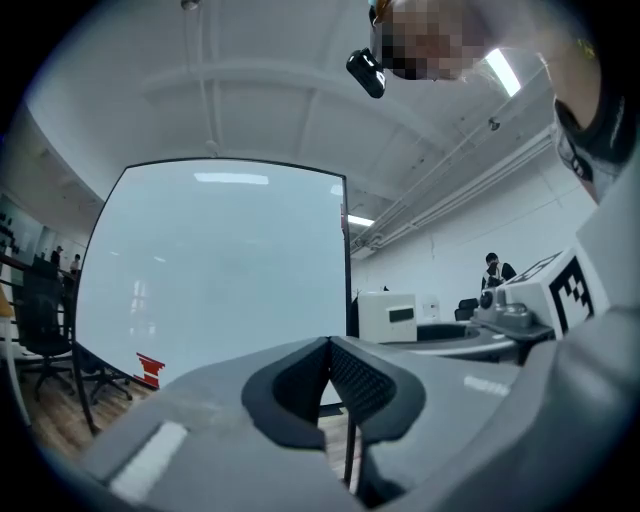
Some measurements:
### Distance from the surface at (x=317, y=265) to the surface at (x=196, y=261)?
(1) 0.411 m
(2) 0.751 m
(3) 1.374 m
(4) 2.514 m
(1) 0.411 m

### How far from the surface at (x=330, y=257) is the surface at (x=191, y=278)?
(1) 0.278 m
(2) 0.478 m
(2) 0.478 m

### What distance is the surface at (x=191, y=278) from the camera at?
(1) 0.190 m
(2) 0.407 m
(2) 0.407 m

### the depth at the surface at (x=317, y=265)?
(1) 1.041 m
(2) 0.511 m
(2) 0.511 m

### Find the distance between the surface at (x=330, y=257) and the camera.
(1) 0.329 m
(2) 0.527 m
(2) 0.527 m

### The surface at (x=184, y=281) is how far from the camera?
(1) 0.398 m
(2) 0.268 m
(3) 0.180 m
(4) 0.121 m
(1) 0.398 m

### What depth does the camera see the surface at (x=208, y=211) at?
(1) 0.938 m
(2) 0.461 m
(2) 0.461 m

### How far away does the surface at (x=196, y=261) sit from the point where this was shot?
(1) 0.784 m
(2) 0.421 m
(2) 0.421 m

